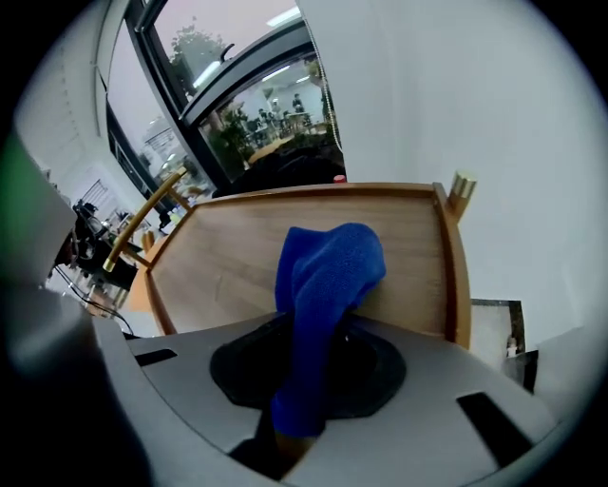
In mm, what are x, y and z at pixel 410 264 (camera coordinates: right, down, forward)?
(86, 20, 109)

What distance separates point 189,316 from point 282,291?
170 millimetres

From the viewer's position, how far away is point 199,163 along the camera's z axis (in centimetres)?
68.3

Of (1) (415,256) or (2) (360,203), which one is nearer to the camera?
(1) (415,256)

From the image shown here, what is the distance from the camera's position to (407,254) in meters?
0.115

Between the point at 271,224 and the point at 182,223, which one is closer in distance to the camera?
the point at 271,224

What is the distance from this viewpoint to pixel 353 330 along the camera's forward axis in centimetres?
6.9

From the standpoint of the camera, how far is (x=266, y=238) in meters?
0.196

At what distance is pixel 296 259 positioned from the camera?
0.388 feet

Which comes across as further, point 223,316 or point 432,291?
point 223,316

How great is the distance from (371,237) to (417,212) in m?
0.085

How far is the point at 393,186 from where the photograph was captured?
6.18 inches

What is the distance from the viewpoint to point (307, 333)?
79 mm

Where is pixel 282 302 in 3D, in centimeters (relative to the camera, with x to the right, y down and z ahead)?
(-2.4, 5.3, 11.6)

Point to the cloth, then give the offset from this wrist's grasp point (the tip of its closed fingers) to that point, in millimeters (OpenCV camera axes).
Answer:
[329,267], offset (19, -36, -14)

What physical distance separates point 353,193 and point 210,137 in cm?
104.4

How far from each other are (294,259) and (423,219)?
137mm

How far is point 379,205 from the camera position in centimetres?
16.0

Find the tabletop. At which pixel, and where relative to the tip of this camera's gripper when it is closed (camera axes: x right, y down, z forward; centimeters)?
[219, 262], offset (-13.7, -2.0, 9.7)
